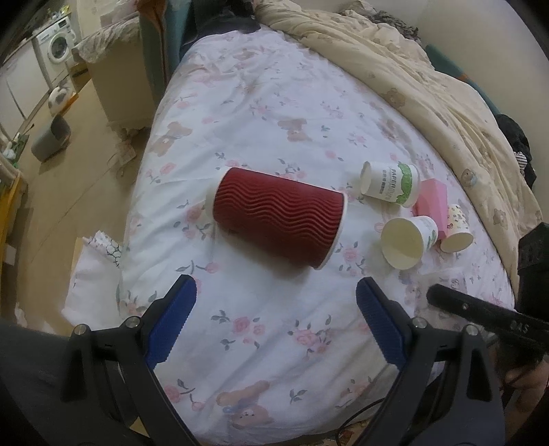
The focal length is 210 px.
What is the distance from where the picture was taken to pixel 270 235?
19.7cm

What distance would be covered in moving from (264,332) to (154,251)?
0.449 feet

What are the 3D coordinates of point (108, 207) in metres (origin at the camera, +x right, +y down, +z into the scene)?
(-0.689, -0.055, 0.672)

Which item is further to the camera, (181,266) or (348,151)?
(348,151)

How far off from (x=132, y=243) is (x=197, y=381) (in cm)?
15.5

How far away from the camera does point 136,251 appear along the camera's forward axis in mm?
184

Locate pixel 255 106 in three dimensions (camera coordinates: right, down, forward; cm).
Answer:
(-3.4, -19.7, 32.9)

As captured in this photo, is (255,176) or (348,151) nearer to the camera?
(255,176)

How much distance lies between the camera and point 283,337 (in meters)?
0.19

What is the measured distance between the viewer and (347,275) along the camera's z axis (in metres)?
0.25

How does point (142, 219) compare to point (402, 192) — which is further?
point (402, 192)

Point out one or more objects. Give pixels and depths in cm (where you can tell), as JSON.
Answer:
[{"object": "floor", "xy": [69, 192]}, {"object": "red ribbed cup", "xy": [278, 216], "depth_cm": 18.8}, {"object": "beige quilt", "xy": [429, 75], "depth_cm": 57.8}, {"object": "floral bedsheet", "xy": [275, 103], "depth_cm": 34.9}]

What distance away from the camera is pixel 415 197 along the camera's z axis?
0.878ft

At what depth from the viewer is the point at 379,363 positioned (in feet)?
0.62

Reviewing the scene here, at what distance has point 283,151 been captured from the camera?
12.03 inches

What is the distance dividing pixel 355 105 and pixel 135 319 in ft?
1.74

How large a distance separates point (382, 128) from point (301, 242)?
15.15 inches

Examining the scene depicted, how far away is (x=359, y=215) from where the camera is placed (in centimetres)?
29.1
